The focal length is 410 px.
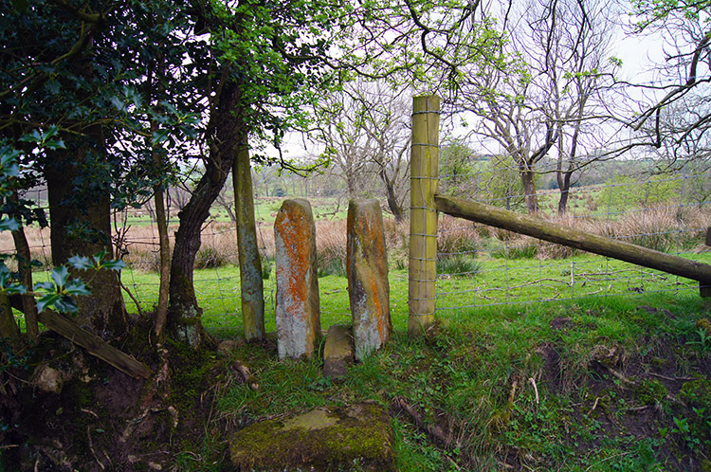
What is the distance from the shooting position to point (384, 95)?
43.4 ft

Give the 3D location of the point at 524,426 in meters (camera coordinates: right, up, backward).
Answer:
(1.33, -1.49, -3.20)

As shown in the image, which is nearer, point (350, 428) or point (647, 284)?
point (350, 428)

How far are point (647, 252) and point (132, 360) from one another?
460 centimetres

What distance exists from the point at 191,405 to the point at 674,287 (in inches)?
215

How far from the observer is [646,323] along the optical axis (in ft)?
12.1

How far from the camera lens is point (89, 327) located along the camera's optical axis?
3.46 meters

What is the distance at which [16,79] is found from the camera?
2359 millimetres

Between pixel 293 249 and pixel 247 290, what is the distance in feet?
2.49

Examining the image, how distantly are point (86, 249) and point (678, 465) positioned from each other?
4.85 meters

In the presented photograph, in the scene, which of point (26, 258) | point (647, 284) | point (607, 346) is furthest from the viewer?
point (647, 284)

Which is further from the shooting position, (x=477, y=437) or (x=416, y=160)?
(x=416, y=160)

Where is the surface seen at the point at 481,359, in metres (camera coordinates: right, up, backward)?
(1.10, -1.08, -3.56)

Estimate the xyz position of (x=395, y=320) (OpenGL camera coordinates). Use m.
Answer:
(0.48, -1.01, -4.83)

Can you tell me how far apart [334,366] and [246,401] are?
2.70ft

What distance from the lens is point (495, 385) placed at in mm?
3395

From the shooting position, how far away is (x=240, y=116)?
12.2 feet

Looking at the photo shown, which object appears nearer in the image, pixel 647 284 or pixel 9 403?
pixel 9 403

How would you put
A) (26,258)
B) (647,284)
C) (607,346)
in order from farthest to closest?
(647,284), (607,346), (26,258)

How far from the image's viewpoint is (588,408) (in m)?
3.28

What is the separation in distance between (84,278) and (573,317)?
14.3 feet

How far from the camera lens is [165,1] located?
8.77 feet

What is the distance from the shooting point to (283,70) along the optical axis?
3.42m
